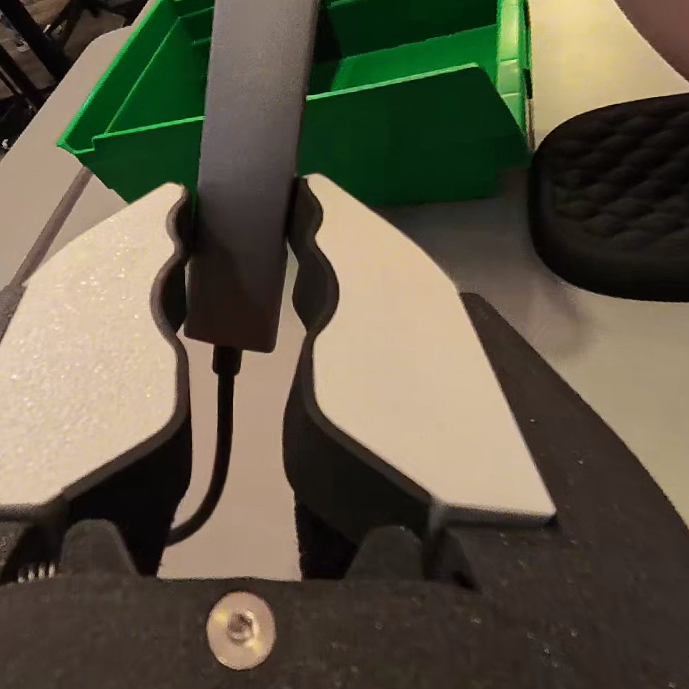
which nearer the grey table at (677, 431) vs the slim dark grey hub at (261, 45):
The slim dark grey hub
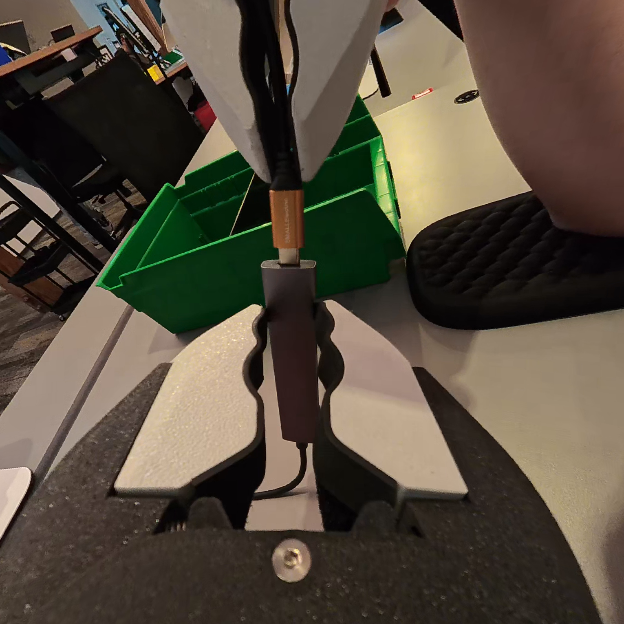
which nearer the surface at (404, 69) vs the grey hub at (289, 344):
The grey hub at (289, 344)
